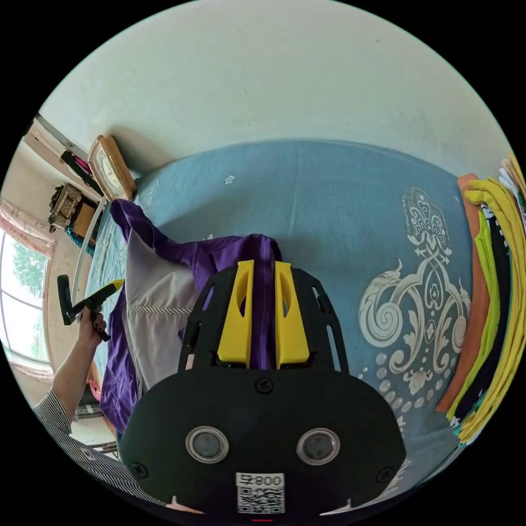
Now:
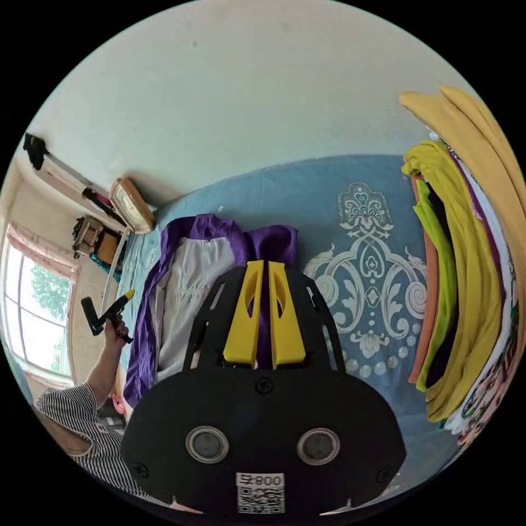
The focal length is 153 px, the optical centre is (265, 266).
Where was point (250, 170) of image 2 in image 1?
[276, 137]
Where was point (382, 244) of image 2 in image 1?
[443, 271]
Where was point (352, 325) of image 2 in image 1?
[407, 364]
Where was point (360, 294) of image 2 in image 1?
[420, 328]
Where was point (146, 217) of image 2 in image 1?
[126, 185]
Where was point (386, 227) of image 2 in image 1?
[446, 251]
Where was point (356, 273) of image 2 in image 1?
[421, 302]
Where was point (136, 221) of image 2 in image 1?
[114, 189]
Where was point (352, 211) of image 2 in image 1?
[418, 222]
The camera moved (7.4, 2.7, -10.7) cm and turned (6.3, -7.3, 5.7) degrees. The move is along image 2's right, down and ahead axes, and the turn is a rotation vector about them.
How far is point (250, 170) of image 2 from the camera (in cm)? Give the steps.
Match in image 1: (276, 137)
Lens distortion: too large to triangulate
Estimated depth ≈ 38.9 cm
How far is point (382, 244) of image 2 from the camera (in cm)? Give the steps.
Match in image 1: (443, 271)
Lens distortion: too large to triangulate
Estimated depth ≈ 19.4 cm
